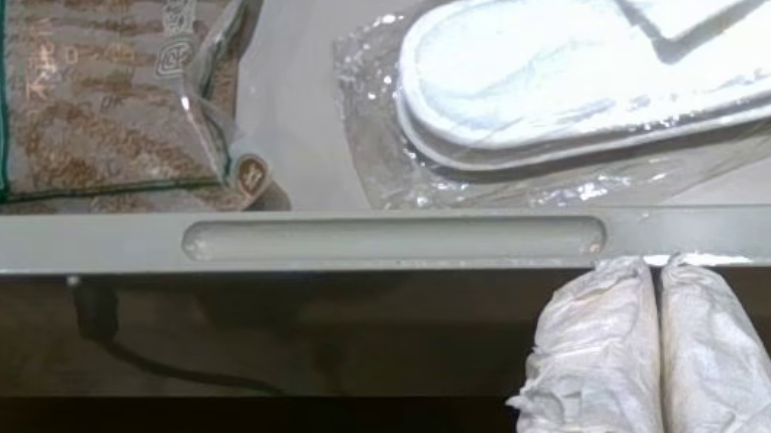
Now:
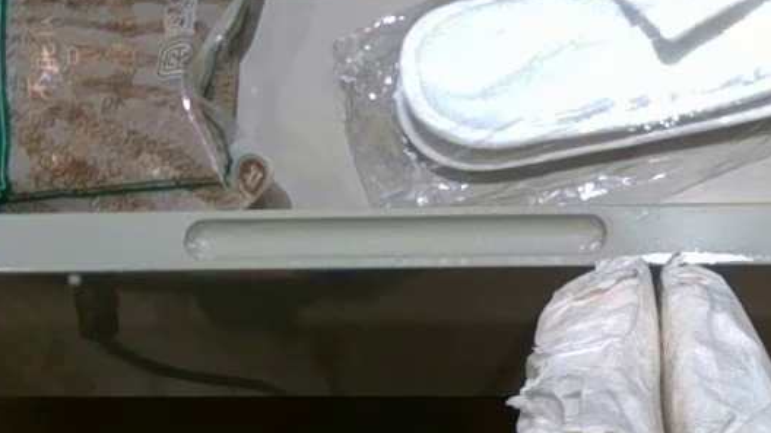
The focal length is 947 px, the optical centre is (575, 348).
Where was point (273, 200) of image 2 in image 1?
[272, 200]
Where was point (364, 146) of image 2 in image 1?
[363, 146]
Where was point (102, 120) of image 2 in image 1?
[101, 119]
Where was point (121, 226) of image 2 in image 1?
[119, 228]
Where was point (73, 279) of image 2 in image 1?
[72, 280]
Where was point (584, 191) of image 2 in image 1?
[584, 192]
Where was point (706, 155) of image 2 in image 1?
[706, 155]
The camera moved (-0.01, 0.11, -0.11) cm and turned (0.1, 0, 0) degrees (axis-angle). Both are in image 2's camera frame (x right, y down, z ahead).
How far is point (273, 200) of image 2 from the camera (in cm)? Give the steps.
Same point in image 1: (272, 200)
Lens distortion: small
Without the rotation = (272, 200) rotated by (-0.1, 0, 0) degrees = (272, 202)
Disparity in y = 202 − 200 = 2 px, too small to triangulate
Depth by eye ≈ 47.9 cm
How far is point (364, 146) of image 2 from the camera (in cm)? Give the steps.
Same point in image 1: (363, 146)
Lens distortion: small
Without the rotation = (363, 146) rotated by (-0.1, 0, 0) degrees = (363, 148)
Disparity in y = 148 − 146 = 2 px, too small to triangulate
Depth by eye ≈ 49.5 cm
